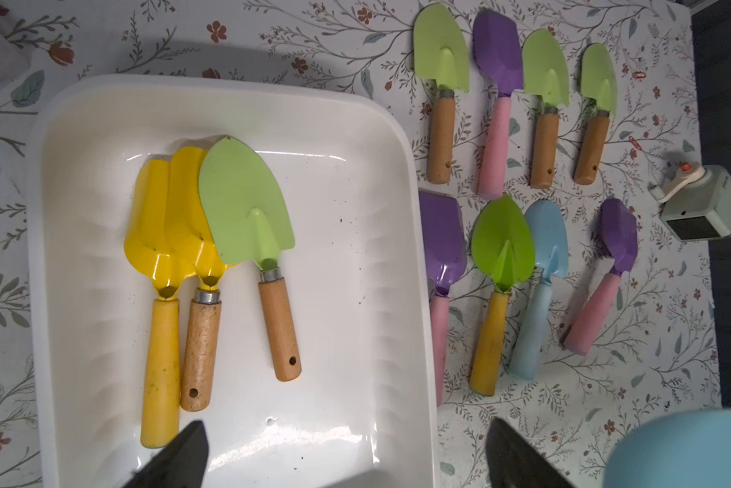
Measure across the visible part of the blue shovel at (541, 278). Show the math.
Actual size ≈ 19.7 cm
Opposite edges: (531, 379), (550, 201)
Size in pixels = √((550 - 531)² + (379 - 201)²) = 179 px
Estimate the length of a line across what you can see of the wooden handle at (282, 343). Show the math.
Actual size ≈ 7.7 cm
Opposite edges: (271, 281), (290, 380)
Size in pixels = √((290 - 271)² + (380 - 281)²) = 101 px
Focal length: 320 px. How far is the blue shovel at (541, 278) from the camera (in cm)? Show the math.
Depth = focal length × actual size / size in pixels = 320 × 19.7 / 179 = 35.2 cm
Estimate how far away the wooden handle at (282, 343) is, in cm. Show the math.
Depth = focal length × actual size / size in pixels = 320 × 7.7 / 101 = 24.4 cm
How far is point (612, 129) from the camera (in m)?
0.433
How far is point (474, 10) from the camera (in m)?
0.366
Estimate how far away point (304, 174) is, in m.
0.291
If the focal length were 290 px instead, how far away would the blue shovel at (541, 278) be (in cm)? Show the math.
Depth = focal length × actual size / size in pixels = 290 × 19.7 / 179 = 31.9 cm
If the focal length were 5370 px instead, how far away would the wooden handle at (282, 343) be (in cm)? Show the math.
Depth = focal length × actual size / size in pixels = 5370 × 7.7 / 101 = 409.4 cm
